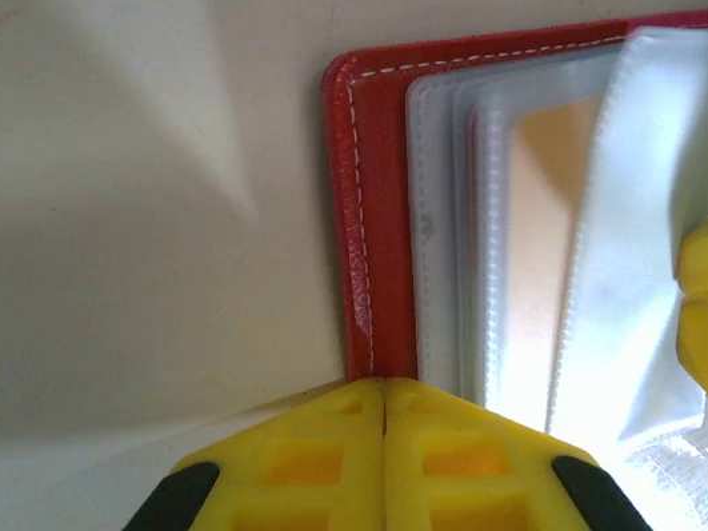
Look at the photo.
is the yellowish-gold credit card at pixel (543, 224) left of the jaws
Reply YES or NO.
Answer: NO.
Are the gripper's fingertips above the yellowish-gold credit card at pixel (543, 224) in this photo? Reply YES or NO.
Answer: NO.
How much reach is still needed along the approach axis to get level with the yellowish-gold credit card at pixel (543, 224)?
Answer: 0.6 in.
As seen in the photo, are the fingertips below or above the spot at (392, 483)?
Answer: Above.
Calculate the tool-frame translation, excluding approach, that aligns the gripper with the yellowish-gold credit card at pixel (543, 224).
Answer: Right: 1.1 in, up: 1.1 in.
